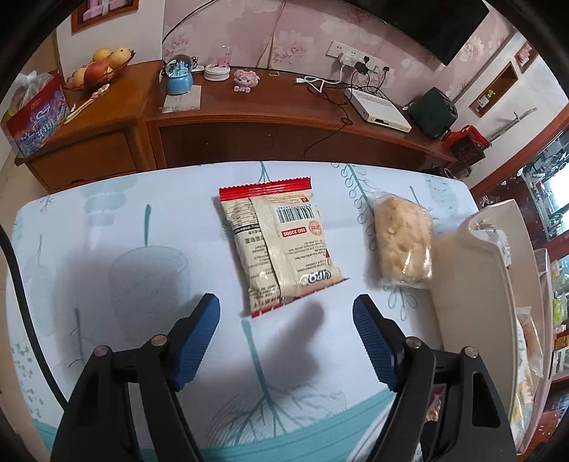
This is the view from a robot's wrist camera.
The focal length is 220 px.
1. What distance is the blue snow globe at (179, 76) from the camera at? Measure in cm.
51.4 centimeters
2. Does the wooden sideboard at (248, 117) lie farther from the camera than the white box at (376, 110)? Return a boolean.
False
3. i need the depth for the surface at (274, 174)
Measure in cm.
17.0 centimeters
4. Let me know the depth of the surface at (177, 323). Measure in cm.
8.4 centimeters
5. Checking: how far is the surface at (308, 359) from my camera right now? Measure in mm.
125 millimeters
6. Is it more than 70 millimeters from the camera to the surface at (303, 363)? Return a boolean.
True
